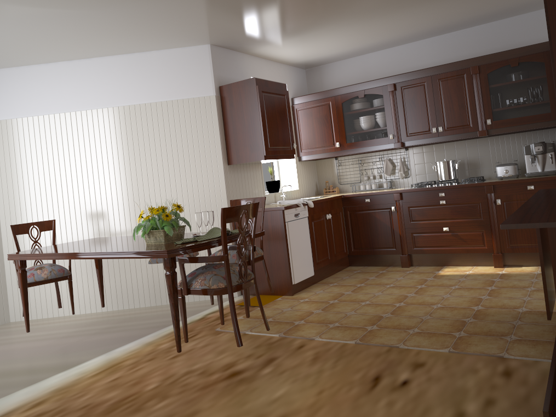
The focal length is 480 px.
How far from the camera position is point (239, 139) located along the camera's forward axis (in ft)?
15.1

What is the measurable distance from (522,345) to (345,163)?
11.7 ft

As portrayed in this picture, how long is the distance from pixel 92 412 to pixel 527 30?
498cm

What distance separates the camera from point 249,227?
463 cm

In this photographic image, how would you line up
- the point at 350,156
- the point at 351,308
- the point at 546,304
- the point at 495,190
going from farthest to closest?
1. the point at 350,156
2. the point at 495,190
3. the point at 351,308
4. the point at 546,304

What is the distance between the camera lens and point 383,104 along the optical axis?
5.19 m

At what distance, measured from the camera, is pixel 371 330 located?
3266 mm

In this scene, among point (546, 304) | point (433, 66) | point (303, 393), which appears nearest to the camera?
point (303, 393)

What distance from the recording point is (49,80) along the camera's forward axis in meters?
4.63

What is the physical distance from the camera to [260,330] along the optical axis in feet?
11.6

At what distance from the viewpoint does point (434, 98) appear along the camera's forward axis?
4899 mm

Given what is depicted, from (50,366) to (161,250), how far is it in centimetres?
145

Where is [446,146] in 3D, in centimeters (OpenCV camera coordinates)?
(186, -69, 533)

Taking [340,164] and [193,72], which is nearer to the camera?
[193,72]

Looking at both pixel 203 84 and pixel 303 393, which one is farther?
pixel 203 84

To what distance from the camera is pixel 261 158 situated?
449 centimetres

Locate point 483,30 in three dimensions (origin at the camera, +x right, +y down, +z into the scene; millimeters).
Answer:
(2173, -1874, 4974)

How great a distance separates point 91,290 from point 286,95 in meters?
2.69

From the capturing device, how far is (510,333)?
2.92 meters

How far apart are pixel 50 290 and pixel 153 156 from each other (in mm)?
1622

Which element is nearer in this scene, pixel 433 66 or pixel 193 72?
pixel 193 72

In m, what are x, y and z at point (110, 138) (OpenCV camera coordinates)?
(-1.62, -0.67, 4.65)

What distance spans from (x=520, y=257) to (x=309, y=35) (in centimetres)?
291
